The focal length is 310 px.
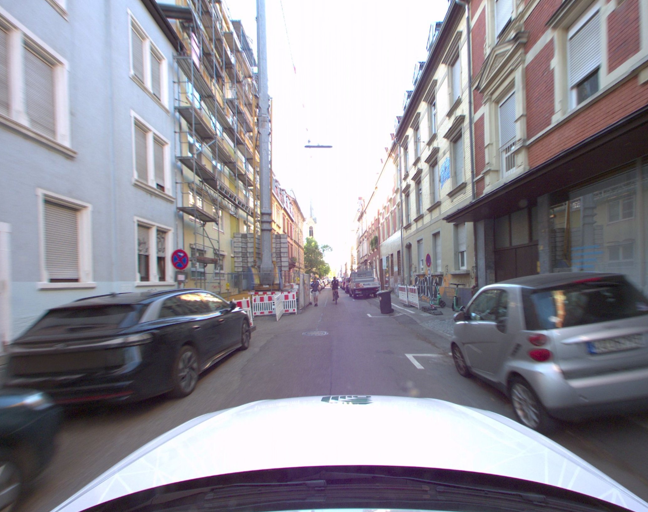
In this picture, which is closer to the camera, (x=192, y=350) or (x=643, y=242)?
(x=192, y=350)

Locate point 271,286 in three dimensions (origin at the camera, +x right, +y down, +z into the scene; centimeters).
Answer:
(-288, 177, 1733)

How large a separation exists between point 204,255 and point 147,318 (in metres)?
12.5

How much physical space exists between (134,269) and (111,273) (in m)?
0.82

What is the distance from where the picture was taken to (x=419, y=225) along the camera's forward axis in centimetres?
1889

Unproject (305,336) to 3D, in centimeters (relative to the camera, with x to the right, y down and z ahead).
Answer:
(-49, 219, 824)

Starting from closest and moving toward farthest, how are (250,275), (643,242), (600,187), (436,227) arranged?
(643,242) → (600,187) → (436,227) → (250,275)

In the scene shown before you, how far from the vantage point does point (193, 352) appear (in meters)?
4.68

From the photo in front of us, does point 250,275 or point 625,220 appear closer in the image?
point 625,220

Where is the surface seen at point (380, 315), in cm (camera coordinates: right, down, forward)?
(254, 262, 1333)

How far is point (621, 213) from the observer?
5.95 m

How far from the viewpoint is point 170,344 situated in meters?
4.14

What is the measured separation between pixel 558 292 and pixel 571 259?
5.67 m

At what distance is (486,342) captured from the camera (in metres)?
3.67

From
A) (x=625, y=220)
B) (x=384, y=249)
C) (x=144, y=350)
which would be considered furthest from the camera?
(x=384, y=249)

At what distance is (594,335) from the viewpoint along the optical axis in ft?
8.85

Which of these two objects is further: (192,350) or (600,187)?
(600,187)

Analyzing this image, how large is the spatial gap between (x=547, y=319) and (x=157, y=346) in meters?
4.43

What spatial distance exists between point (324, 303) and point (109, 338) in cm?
1649

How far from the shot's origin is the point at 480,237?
10.9m

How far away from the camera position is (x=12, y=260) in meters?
6.68

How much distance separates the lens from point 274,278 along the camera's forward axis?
56.5ft

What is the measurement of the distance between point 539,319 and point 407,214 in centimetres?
2024
